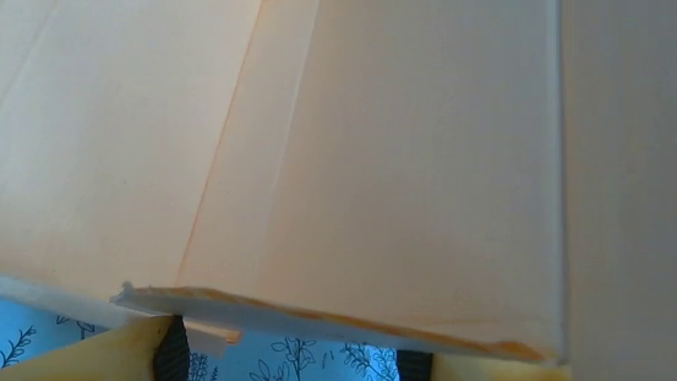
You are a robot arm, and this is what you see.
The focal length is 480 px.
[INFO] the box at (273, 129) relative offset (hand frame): Left: 0 inches, up: 0 inches and forward: 3 inches
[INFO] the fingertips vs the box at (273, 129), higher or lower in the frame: Lower
